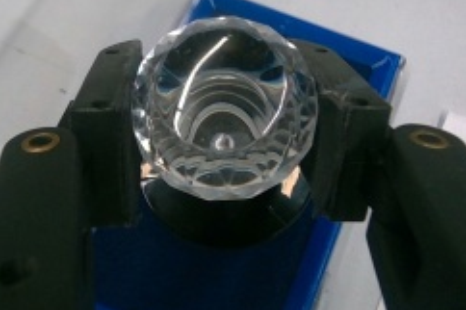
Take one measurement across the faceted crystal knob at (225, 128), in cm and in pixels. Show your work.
Real size ~ 4.2 cm
Endpoints: (225, 18), (225, 199)
Apparent size = 199 - 18 = 181 px
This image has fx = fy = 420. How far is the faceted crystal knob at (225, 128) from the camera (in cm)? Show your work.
Depth = focal length * real size / apparent size = 420 * 4.2 / 181 = 9.7 cm
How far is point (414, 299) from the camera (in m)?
0.064
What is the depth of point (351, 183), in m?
0.086
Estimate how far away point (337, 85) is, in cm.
9.0
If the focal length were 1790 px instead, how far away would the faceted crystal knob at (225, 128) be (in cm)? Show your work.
Depth = focal length * real size / apparent size = 1790 * 4.2 / 181 = 41.5 cm
